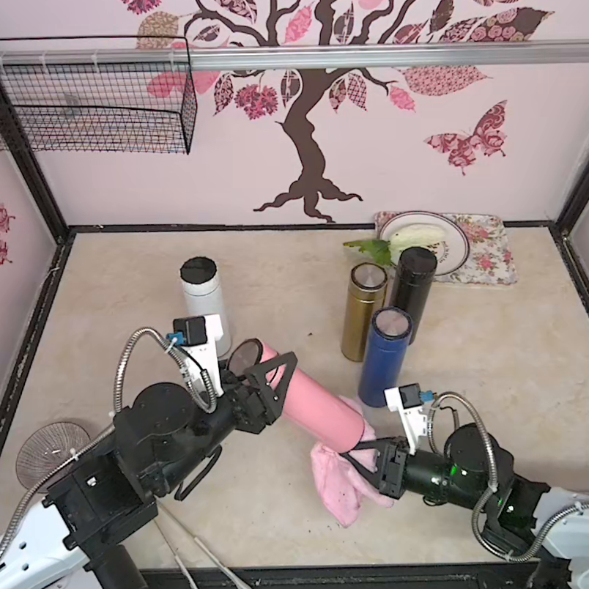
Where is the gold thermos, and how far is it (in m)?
(368, 283), 0.853 m
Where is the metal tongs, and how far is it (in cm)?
(236, 580), 75.3 cm
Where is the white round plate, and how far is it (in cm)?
(431, 230), 116.8 cm
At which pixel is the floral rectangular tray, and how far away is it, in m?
(491, 261), 1.175 m
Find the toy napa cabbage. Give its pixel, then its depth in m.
(404, 236), 1.155 m
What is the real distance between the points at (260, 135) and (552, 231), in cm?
71.4
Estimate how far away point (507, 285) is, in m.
1.120
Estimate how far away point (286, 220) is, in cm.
124.0
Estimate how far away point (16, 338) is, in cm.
108.8
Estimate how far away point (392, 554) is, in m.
0.800
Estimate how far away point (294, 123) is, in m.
1.086
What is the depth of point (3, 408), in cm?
100.0
